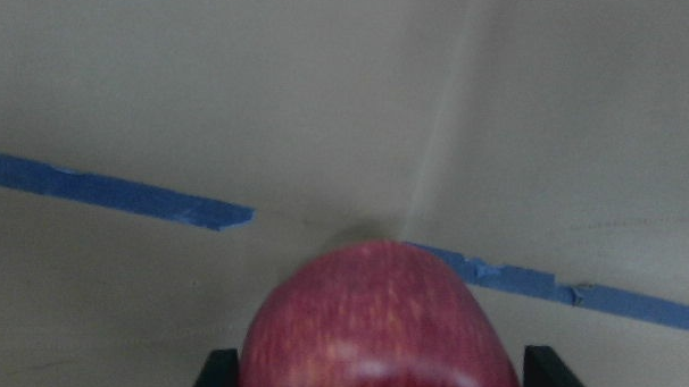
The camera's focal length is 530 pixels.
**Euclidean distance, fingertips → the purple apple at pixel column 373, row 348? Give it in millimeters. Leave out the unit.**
35

